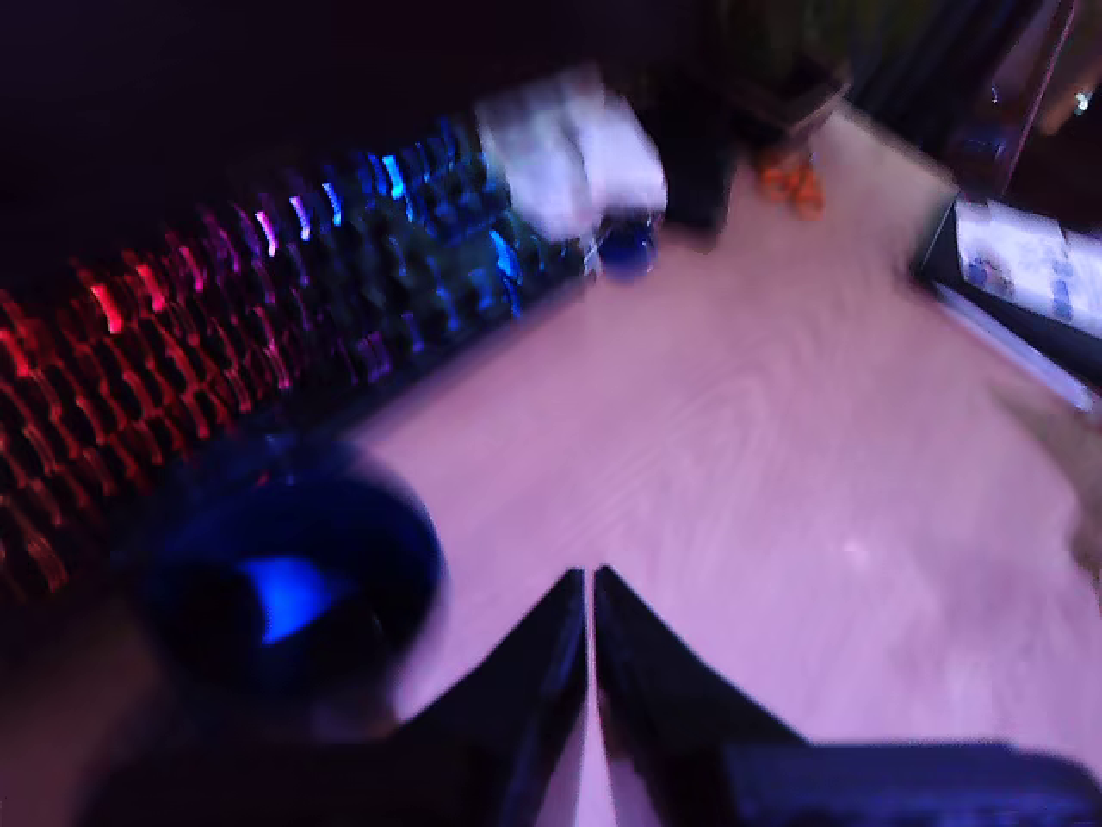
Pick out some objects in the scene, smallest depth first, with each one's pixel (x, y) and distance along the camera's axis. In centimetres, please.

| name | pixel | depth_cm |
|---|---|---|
| dark blue cup | [269, 569] | 28.0 |
| backlit black keyboard | [307, 295] | 35.0 |
| small orange object | [780, 180] | 56.4 |

